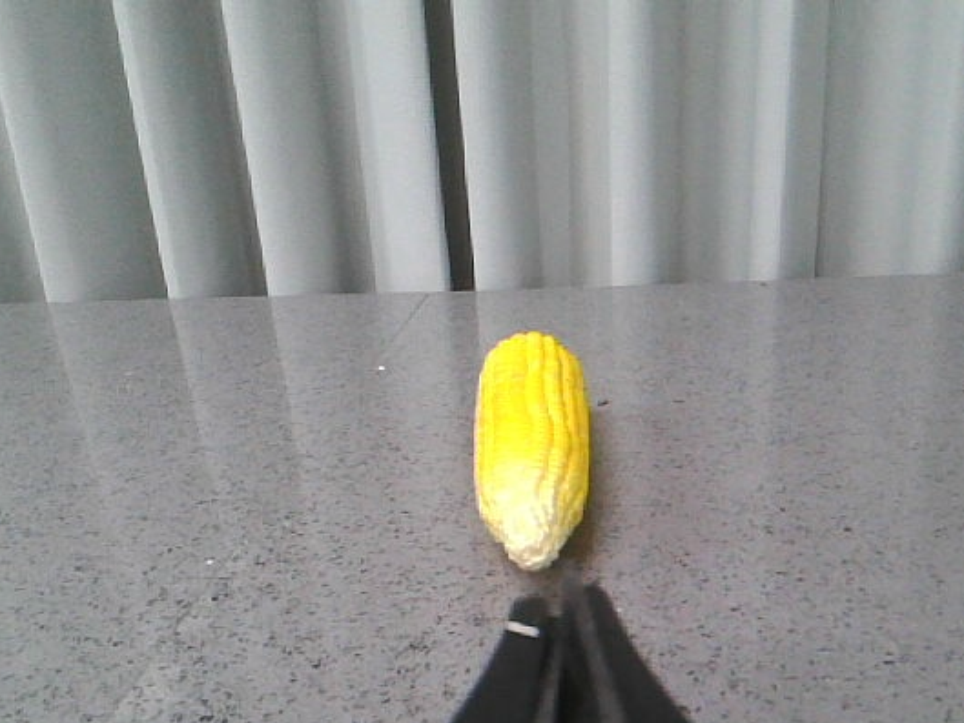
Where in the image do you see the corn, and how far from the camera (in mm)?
(533, 447), 328 mm
